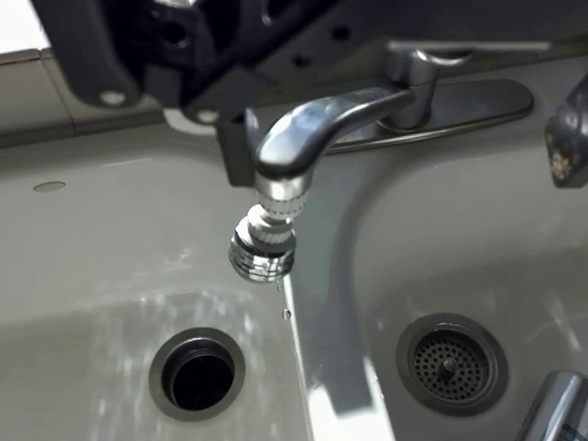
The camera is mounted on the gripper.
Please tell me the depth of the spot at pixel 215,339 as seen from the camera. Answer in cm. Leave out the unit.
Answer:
40.3
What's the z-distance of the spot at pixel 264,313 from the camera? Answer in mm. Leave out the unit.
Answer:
417
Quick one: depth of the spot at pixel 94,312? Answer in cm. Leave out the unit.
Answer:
41.5
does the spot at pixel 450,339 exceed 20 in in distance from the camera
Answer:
No.
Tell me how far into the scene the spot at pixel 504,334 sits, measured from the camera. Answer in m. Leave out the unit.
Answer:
0.390
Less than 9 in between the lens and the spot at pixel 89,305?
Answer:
No.
